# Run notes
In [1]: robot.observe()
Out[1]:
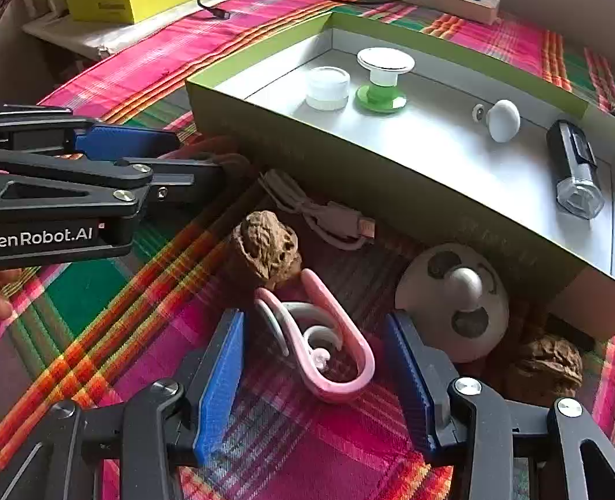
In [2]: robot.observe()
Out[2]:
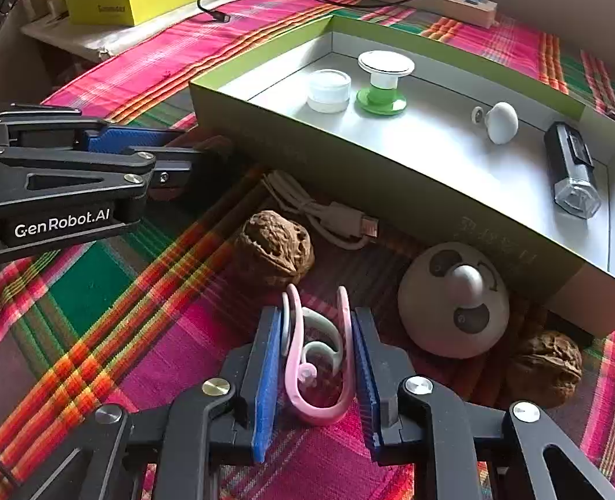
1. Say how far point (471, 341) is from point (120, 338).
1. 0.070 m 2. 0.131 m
2
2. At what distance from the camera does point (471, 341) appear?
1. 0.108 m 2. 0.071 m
1
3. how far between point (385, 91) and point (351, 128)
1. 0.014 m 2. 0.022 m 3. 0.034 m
3
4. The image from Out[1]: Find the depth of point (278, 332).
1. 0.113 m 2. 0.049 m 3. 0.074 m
1
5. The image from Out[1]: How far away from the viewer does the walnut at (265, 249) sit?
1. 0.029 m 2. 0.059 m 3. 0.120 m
3
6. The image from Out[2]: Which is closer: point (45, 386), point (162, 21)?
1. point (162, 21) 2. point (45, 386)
2
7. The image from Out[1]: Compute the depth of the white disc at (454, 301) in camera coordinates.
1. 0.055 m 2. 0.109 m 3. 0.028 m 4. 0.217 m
2
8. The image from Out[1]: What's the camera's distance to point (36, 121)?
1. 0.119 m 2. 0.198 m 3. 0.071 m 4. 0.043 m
1
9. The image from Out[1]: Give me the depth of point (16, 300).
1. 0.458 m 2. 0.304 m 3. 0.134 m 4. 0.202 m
3
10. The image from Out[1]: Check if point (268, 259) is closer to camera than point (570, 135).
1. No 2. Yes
2
